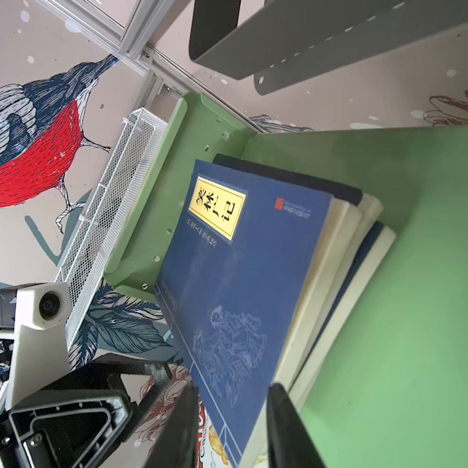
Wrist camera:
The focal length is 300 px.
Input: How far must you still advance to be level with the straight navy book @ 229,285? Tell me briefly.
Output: That'd be 3.5 inches.
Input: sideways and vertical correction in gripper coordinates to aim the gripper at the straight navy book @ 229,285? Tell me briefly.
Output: Shift 0.1 inches left and 1.0 inches down.
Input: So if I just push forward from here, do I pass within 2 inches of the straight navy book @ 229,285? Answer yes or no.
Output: yes
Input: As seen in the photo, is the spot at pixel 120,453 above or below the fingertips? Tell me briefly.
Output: The spot at pixel 120,453 appears below the fingertips in the photo.
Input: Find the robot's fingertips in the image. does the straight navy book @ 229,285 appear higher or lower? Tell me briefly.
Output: The straight navy book @ 229,285 is higher in the image.
